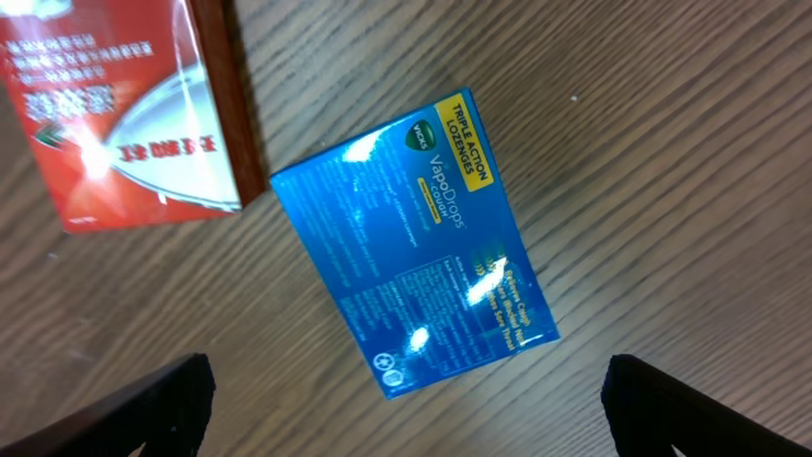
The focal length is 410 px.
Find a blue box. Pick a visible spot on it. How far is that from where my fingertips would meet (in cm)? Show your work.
Where the fingertips would meet: pixel (401, 378), depth ~ 9.5 cm
Blue box: pixel (412, 241), depth ~ 16.1 cm
Ahead = object depth - fingertip depth = 16.1 - 9.5 = 6.6 cm
Right of the fingertips ~ 0.4 cm
Down from the fingertips ~ -2.9 cm
Distance = sqrt(ahead**2 + right**2 + down**2) = sqrt(6.6**2 + 0.4**2 + (-2.9)**2) = 7.2 cm
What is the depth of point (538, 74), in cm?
16.8
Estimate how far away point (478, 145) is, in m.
0.149
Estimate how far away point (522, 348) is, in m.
0.177
